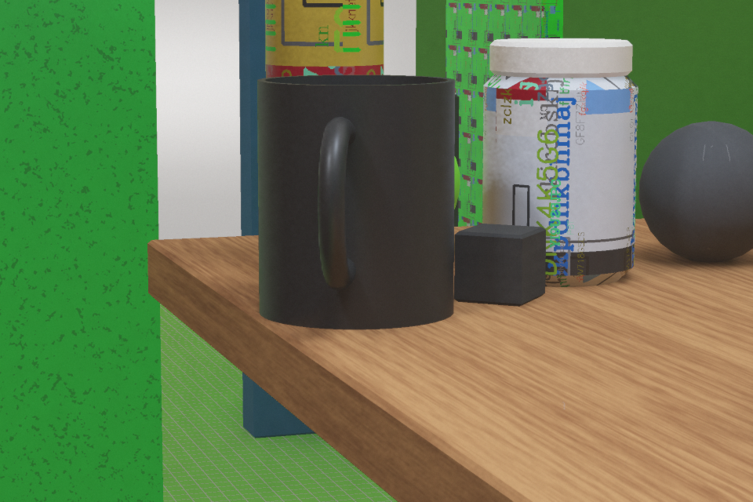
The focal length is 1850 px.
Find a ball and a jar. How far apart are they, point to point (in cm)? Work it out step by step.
Ball: pixel (701, 191), depth ≈ 84.3 cm
Jar: pixel (564, 152), depth ≈ 79.4 cm
Offset across the image ≈ 6.9 cm
Depth offset = 84.3 - 79.4 = 4.9 cm
Distance = √(offset across the image² + depth offset²) = √(6.9² + 4.9²) = 8.5 cm
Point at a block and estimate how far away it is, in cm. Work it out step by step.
Position in the image: (500, 264)
Edge pixels: (454, 263), (545, 266)
Size in the image = √((545 - 454)² + (266 - 263)²) = 91 px
True size ≈ 4.0 cm
Distance = focal length × true size / size in the image = 1850 × 4.0 / 91 = 81.3 cm
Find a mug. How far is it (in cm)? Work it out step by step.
Position in the image: (361, 200)
Edge pixels: (258, 201), (453, 201)
Size in the image = 453 - 258 = 195 px
True size ≈ 7.7 cm
Distance = focal length × true size / size in the image = 1850 × 7.7 / 195 = 73.1 cm
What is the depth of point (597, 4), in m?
4.95
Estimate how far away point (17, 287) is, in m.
2.29
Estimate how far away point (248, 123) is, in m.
3.23
